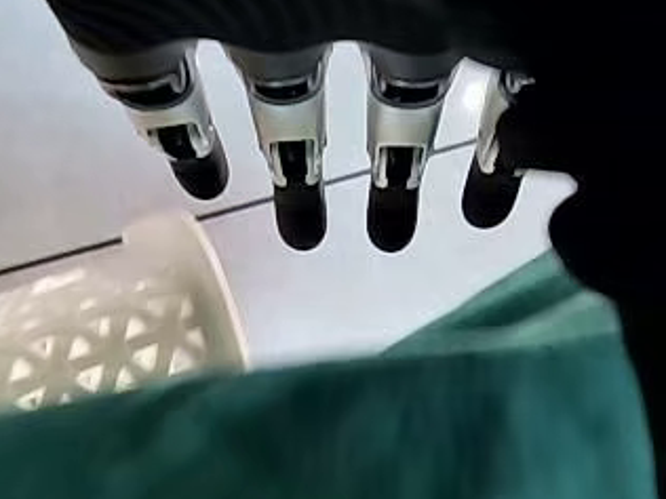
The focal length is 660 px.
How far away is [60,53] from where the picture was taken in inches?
28.12

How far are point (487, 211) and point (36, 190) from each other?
607 millimetres

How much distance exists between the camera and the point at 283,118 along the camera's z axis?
0.559 feet

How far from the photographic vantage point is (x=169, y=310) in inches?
9.93

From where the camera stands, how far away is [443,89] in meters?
0.152

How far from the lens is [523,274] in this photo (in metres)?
0.198

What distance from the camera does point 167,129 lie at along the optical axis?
0.152 metres

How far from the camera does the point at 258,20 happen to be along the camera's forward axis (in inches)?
3.45

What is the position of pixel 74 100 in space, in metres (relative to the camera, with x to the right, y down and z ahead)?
(-0.255, -0.144, 0.711)

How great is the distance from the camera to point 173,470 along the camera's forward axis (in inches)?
5.51

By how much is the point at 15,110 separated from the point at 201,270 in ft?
1.707

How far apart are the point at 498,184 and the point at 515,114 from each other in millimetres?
99

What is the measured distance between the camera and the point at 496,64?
6.8 centimetres

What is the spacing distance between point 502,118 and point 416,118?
9.3cm

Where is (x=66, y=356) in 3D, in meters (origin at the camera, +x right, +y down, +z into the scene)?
(-0.095, 0.039, 0.239)

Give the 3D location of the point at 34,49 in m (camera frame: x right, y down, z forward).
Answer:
(-0.288, -0.188, 0.705)

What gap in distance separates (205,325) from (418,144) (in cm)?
12.2
